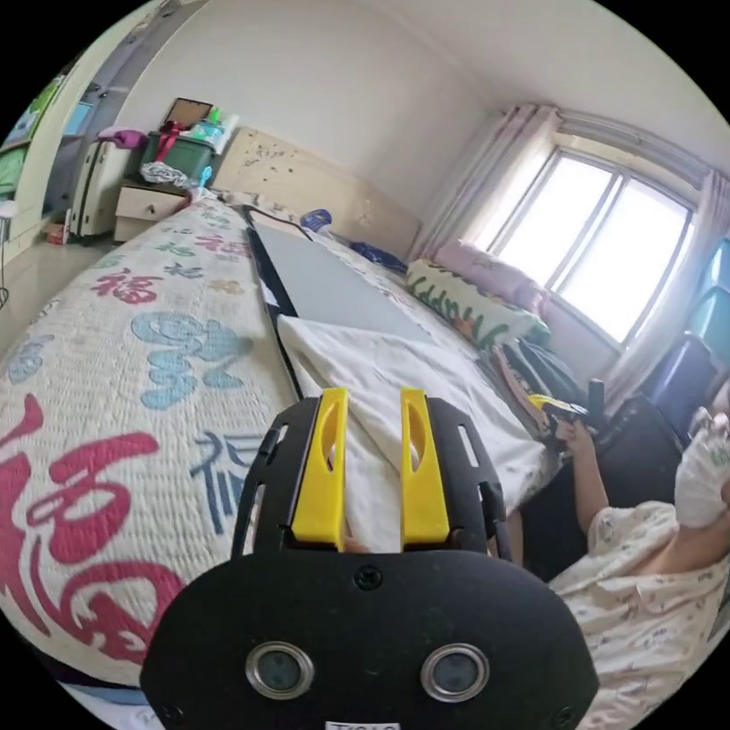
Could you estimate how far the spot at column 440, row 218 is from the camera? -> ~2.46 m
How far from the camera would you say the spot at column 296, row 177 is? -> ~1.97 m
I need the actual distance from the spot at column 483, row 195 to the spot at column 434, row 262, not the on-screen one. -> ~1.04 m
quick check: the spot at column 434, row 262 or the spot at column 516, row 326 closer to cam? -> The spot at column 516, row 326
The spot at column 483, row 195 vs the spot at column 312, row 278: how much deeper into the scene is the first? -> ~1.23 m
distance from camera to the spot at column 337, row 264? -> ~1.24 m
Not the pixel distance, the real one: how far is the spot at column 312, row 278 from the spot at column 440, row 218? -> ~2.39 m
